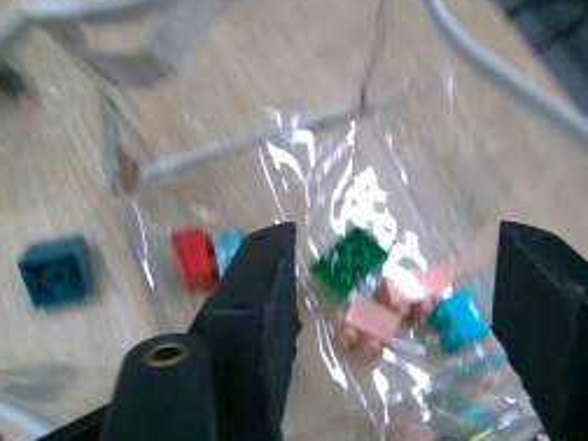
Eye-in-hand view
### How far away from the viewer does the spot at (x=446, y=103) sit? Tell me briefly.
0.418m or so.

### Distance of the spot at (x=381, y=78) from the lens? Answer in a sentence.
It's 0.425m away.

### What margin of depth does the spot at (x=299, y=15) have over the spot at (x=12, y=211)? Tell me briefly.
Around 0.097m, I think.

### Next, the distance between the spot at (x=446, y=103) and the spot at (x=575, y=376). Answer in a sentence.
The distance is about 0.381m.

### I need to know which of the spot at (x=141, y=290) and the spot at (x=575, y=376) is farther from the camera. Tell me briefly.
The spot at (x=141, y=290), I'd say.

### Estimate the distance that separates the spot at (x=299, y=15) and the spot at (x=390, y=222). Tell me briefly.
Straight line: 0.213m.

### How far is the spot at (x=141, y=290) away from the spot at (x=12, y=211)? Answer in a sentence.
I get 0.103m.

